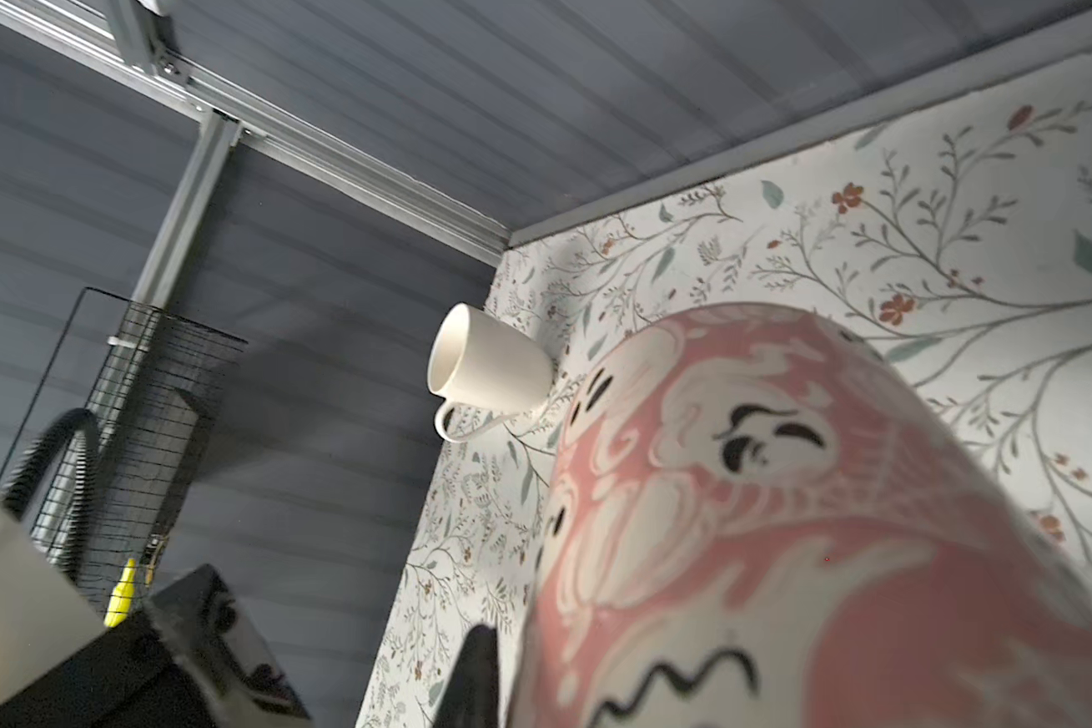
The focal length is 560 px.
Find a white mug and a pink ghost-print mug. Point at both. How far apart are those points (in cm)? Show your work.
White mug: at (492, 370), depth ≈ 49.7 cm
Pink ghost-print mug: at (782, 481), depth ≈ 6.9 cm
Gap in the image plane ≈ 6.4 cm
Depth gap = 49.7 − 6.9 = 42.8 cm
Total distance = √(gap in the image plane² + depth gap²) = √(6.4² + 42.8²) = 43.3 cm
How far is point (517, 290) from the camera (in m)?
0.681
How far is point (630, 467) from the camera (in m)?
0.083
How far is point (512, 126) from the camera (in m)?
0.544
